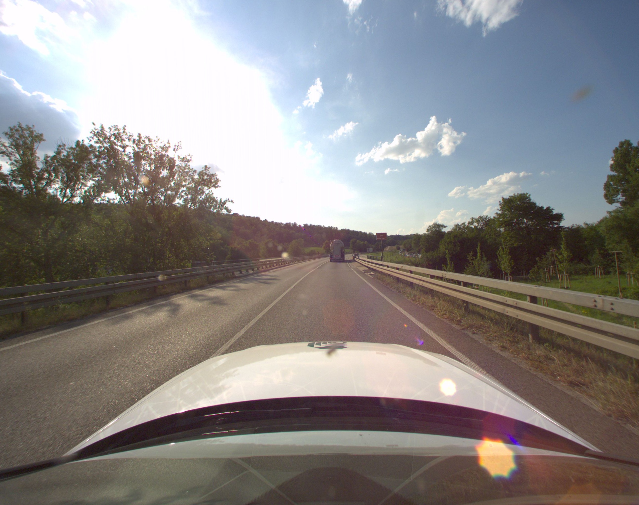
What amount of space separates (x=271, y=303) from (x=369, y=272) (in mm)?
12326

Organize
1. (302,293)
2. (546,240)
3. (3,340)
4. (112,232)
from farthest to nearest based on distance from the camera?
(546,240), (112,232), (302,293), (3,340)

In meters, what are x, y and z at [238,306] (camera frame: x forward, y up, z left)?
(6.91, -1.57, 2.46)

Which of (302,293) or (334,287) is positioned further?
(334,287)

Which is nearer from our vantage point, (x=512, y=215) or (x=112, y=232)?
(x=112, y=232)

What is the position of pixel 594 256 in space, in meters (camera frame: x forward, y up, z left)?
(35.91, -0.80, -40.67)

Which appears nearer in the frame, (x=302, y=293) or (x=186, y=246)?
(x=302, y=293)

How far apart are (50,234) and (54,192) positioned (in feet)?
18.3

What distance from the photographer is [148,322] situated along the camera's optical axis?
17.7 ft

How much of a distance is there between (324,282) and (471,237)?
43573 mm

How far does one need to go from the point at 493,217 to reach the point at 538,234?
1010 cm

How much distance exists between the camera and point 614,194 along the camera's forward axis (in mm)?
61977

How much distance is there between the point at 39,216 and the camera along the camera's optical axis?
26.9 meters

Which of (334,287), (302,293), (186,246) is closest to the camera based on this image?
(302,293)

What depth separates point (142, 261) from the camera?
2471cm

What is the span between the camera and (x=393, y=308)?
21.0 ft

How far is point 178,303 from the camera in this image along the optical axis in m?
7.50

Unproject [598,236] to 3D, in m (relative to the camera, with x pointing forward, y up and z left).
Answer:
(43.08, 2.65, -49.50)

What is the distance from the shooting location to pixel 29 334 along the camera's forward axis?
15.2ft

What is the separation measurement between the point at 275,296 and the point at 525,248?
5794 cm

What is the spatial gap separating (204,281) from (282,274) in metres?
5.94

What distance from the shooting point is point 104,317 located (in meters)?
5.90

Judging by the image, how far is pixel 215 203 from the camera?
1342 inches
